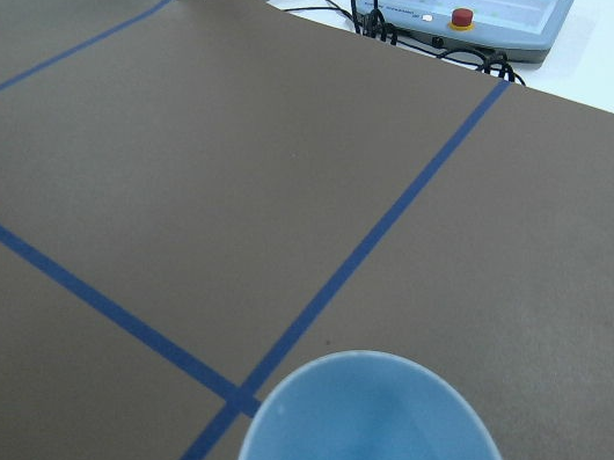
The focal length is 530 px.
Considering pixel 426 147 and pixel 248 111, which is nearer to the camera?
pixel 426 147

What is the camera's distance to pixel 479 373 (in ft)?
0.984

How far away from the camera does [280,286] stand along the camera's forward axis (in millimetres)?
346

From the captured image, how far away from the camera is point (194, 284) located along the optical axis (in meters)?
0.349

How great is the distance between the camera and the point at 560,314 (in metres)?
0.326

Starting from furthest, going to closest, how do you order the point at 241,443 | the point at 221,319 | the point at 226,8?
the point at 226,8 → the point at 221,319 → the point at 241,443

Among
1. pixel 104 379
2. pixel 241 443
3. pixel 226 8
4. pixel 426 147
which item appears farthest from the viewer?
pixel 226 8

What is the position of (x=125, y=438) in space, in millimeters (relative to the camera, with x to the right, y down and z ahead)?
(-94, 108, 279)

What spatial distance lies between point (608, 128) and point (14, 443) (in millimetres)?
493

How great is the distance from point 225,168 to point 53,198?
131mm

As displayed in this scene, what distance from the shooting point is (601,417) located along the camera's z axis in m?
0.280

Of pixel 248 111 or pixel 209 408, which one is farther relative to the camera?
pixel 248 111

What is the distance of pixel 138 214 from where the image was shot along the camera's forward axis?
0.394 meters

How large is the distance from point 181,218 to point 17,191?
0.134 meters

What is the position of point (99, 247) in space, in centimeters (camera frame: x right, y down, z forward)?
(-14.4, 1.2, 37.3)

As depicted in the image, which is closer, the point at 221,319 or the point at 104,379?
the point at 104,379

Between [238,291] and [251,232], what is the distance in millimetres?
52

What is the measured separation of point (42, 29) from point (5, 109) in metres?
0.159

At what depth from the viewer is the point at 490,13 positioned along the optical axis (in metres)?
0.778

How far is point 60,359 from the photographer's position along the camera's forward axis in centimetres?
31.2

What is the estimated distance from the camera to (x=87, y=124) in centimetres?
47.5

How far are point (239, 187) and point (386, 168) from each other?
117 millimetres

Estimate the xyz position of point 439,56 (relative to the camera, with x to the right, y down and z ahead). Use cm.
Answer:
(18.1, -23.7, 72.7)
